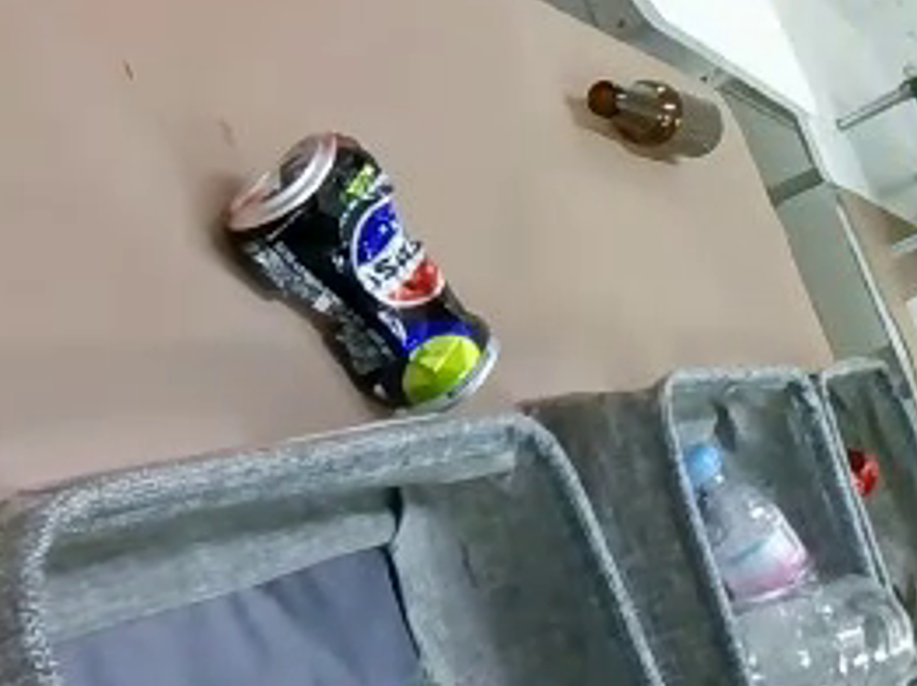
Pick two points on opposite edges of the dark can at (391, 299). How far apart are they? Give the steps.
Real span: about 12.8 cm
Opposite edges: (271, 175), (476, 387)
Apparent span = sqrt((476 - 271)^2 + (387 - 175)^2) = 295 px
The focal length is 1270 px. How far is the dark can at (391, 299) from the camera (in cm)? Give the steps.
Distance = focal length * real span / apparent span = 1270 * 12.8 / 295 = 55.1 cm
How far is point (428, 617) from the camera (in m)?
0.518
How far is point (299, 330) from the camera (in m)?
0.534
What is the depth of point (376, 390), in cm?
56.1
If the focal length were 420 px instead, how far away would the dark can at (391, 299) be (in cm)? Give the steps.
Distance = focal length * real span / apparent span = 420 * 12.8 / 295 = 18.2 cm
